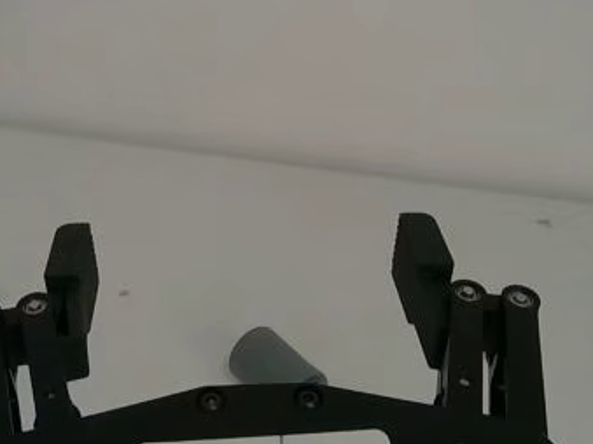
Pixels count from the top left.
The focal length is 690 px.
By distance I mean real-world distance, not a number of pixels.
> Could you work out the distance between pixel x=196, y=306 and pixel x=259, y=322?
3.2 cm
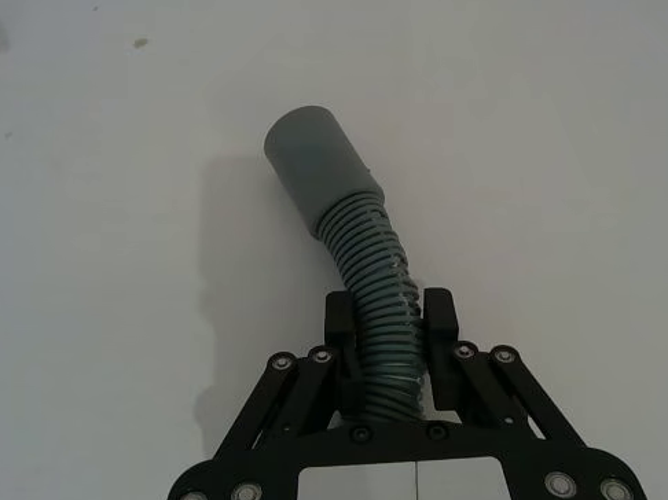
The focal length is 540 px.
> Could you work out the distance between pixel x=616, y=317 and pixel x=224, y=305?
12.1 cm
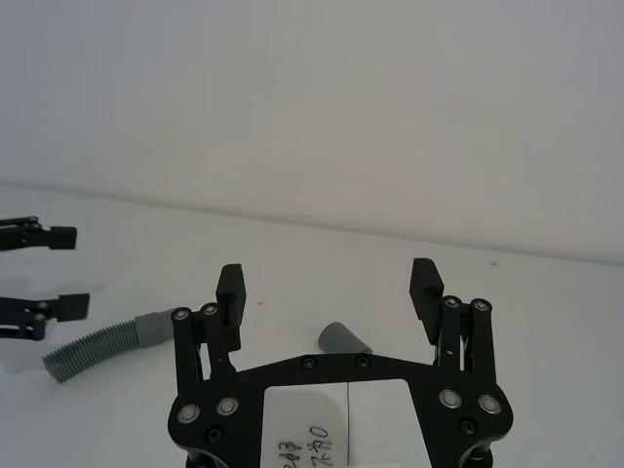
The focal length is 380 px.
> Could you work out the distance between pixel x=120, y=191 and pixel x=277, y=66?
26.4 cm
